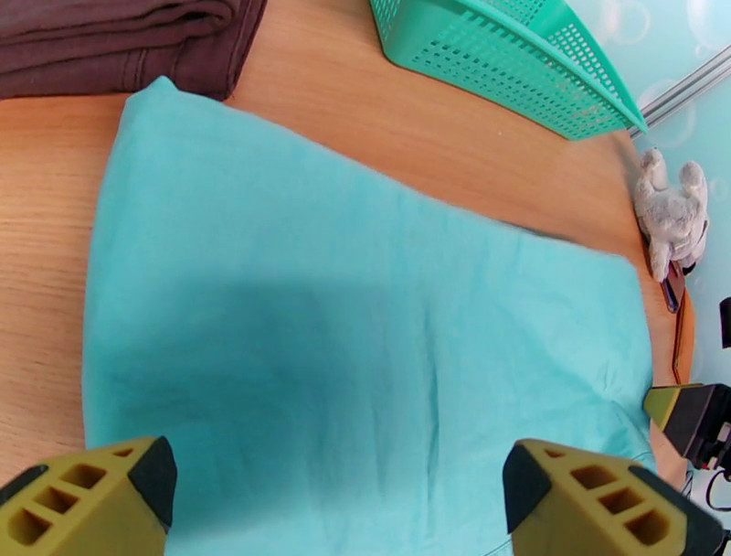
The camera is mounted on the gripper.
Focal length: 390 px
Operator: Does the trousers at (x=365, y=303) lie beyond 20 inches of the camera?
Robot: no
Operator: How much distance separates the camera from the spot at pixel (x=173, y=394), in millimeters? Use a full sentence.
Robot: Looking through the camera, the spot at pixel (x=173, y=394) is about 145 millimeters away.
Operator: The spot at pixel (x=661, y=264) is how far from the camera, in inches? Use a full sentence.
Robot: Relative to the camera, the spot at pixel (x=661, y=264) sits at a depth of 15.0 inches.
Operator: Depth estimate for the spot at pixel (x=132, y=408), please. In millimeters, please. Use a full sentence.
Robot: The z-distance from the camera to the spot at pixel (x=132, y=408) is 136 millimeters.
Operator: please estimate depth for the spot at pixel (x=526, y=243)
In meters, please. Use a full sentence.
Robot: From the viewpoint of this photo, the spot at pixel (x=526, y=243) is 0.236 meters away.
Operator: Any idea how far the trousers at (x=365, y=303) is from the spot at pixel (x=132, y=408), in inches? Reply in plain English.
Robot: Straight-line distance, the trousers at (x=365, y=303) to the spot at pixel (x=132, y=408): 4.7 inches.
